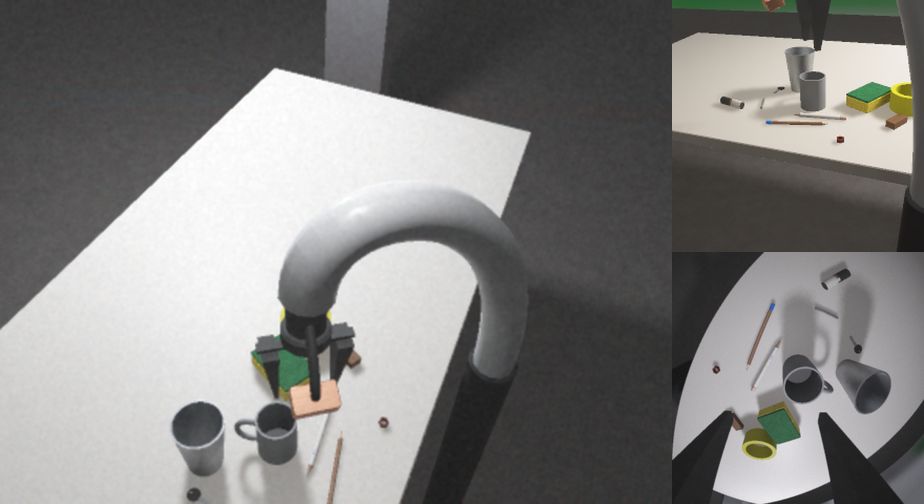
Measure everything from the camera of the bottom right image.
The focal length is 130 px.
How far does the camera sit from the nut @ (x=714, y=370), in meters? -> about 0.251 m
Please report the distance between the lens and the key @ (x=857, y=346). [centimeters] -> about 27.5 cm
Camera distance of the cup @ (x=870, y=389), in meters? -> about 0.246 m
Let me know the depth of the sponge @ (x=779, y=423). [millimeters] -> about 290 mm
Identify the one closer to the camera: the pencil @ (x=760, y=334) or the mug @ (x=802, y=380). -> the pencil
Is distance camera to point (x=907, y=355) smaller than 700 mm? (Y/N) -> Y
